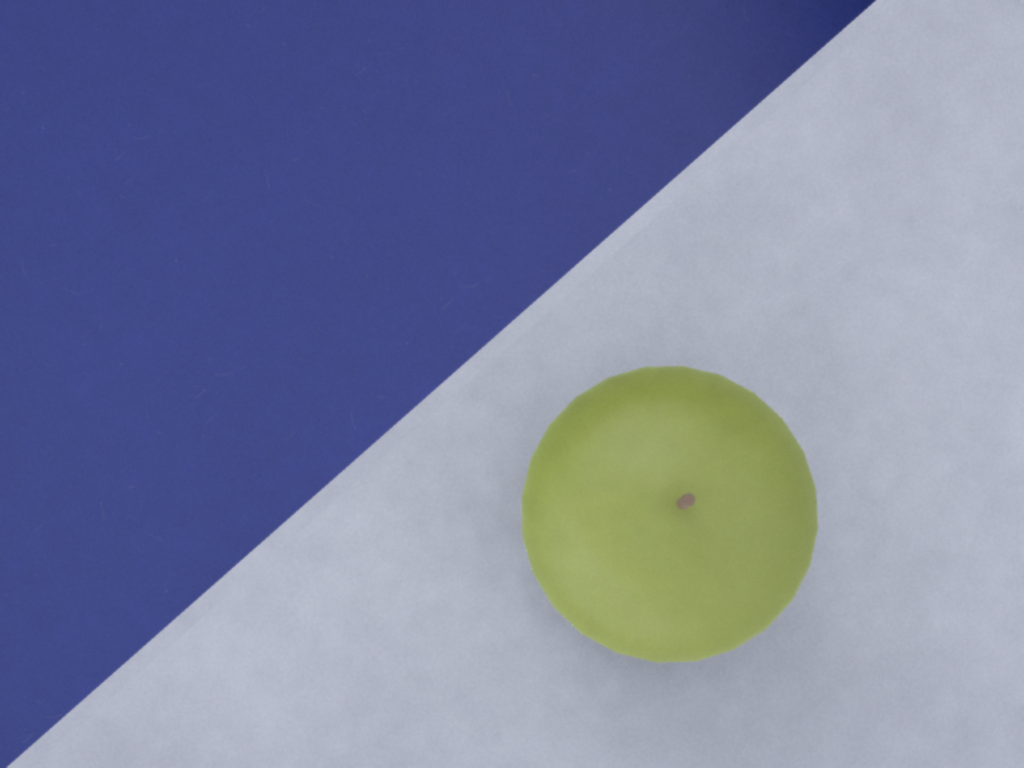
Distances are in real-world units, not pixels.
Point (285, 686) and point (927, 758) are 149 mm apart.
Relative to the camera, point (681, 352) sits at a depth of 366 mm.
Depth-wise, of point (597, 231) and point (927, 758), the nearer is point (927, 758).
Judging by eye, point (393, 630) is 356 mm from the camera.
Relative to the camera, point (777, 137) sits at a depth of 374 mm.
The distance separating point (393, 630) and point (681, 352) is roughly 95 mm.
